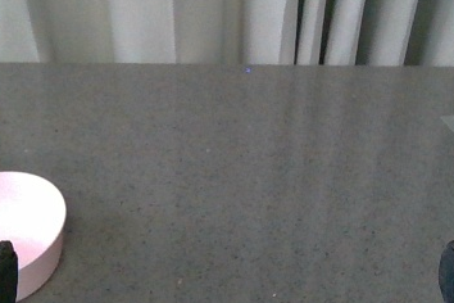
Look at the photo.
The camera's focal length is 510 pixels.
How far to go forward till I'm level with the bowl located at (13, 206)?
10.8 inches

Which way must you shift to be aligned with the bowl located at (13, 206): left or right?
left

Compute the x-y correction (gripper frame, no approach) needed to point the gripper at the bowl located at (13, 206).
left: 6.2 inches / down: 7.8 inches

